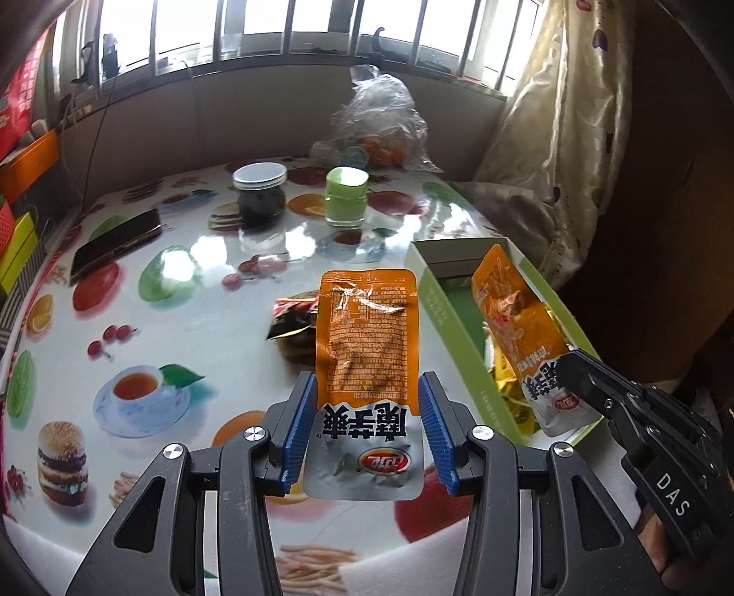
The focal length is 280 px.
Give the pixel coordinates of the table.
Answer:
(193,321)

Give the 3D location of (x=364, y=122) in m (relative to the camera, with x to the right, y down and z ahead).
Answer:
(0.000, -0.319, 0.411)

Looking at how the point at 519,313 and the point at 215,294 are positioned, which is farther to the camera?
the point at 215,294

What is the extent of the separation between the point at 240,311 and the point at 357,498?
19.9cm

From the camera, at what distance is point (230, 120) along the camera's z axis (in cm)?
42.4

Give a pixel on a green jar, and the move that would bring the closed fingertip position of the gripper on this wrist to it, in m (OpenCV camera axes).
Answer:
(347, 197), offset (-0.021, -0.166, 0.187)

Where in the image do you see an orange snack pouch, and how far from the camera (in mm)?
(367, 339), 136 mm

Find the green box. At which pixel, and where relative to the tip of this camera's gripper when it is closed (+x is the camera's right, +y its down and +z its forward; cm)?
(441, 317), offset (6.9, -2.7, 11.7)

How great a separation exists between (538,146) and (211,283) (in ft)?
2.66

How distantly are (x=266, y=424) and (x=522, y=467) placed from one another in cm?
8.0

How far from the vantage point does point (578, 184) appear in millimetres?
486

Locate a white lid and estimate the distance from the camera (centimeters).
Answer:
(260, 173), 30.9 centimeters

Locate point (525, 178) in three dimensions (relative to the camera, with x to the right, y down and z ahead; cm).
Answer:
(43.5, -35.2, 61.5)

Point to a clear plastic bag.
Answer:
(381,124)

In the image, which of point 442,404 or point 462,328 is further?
point 462,328

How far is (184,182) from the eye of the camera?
1.319 feet

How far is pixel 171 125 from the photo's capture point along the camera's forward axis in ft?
1.22

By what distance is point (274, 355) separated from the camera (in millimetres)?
221

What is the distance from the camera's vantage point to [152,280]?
0.25 m

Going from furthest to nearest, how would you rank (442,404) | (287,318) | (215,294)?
1. (215,294)
2. (287,318)
3. (442,404)

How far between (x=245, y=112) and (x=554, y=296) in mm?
609

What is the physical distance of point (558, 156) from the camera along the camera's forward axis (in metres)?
0.47

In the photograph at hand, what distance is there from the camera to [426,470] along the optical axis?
176 mm
